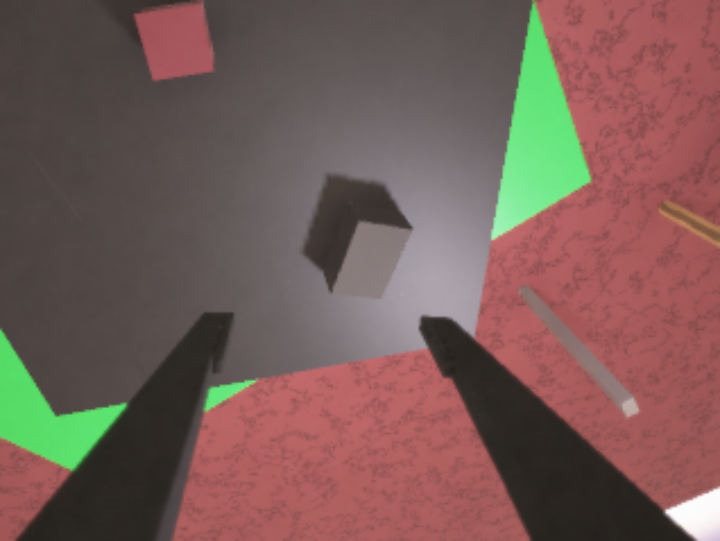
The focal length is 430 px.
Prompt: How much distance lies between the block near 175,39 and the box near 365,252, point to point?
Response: approximately 17.6 centimeters

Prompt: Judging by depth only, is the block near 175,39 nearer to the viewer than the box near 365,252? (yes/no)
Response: yes

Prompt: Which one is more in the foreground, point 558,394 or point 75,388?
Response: point 75,388

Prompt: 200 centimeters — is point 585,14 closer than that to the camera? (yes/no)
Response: yes

